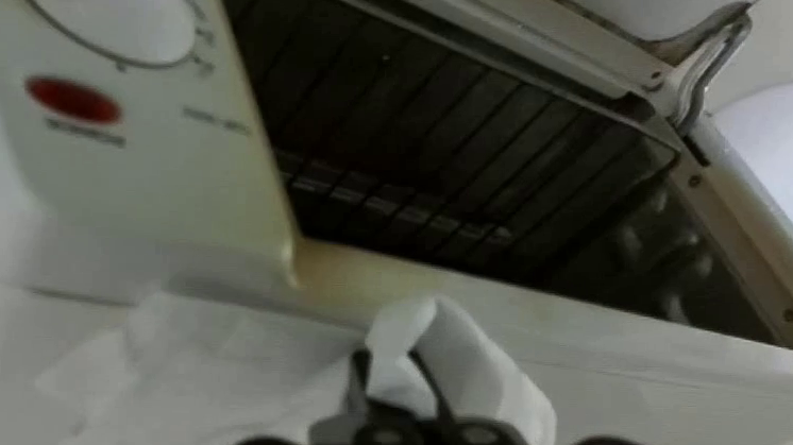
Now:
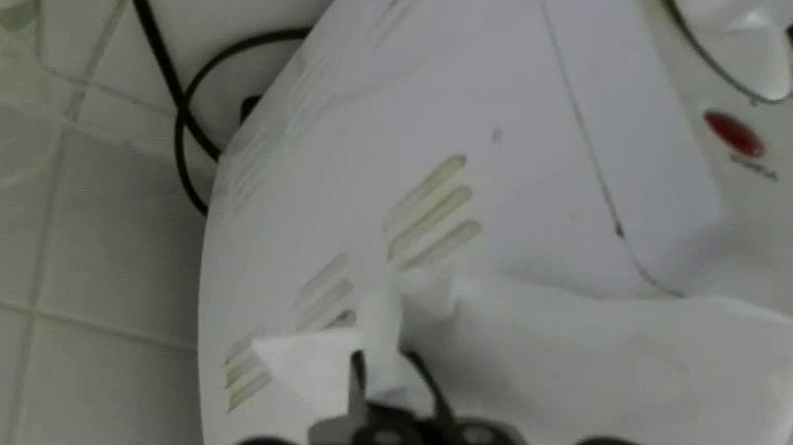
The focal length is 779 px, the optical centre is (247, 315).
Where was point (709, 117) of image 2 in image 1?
[33, 84]
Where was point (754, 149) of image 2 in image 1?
[103, 115]
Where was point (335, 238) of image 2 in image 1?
out of view
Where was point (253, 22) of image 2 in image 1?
out of view
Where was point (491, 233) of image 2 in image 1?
out of view
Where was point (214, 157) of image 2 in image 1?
out of view
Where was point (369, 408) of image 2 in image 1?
on the gripper
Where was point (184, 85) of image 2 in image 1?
out of view
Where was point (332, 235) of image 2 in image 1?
out of view
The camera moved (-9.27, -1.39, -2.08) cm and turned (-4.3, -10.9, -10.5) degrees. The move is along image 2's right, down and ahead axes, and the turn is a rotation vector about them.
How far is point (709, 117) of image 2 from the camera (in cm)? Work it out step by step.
Same point in image 1: (33, 84)
Lens distortion: small
Without the rotation = (33, 84) rotated by (4.3, 10.9, 10.5) degrees = (232, 5)
Shift in x = 232 - 709 = -477 px
Pixels from centre = 232 - 247 = -15 px
Depth = (focal length * move right - pixels from centre * move ahead) / shift = (779 * (-9.27) - (-15) * (-2.08)) / (-477) = (-7221.33 - 31.2) / (-477) = -7252.53 / (-477) = 15.2 cm
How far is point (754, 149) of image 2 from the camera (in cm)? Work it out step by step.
Same point in image 1: (103, 115)
Lens distortion: small
Without the rotation = (103, 115) rotated by (4.3, 10.9, 10.5) degrees = (295, 45)
Shift in x = 295 - 754 = -459 px
Pixels from centre = 295 - 247 = 48 px
Depth = (focal length * move right - pixels from centre * move ahead) / shift = (779 * (-9.27) - 48 * (-2.08)) / (-459) = (-7221.33 - (-99.84)) / (-459) = -7121.49 / (-459) = 15.5 cm
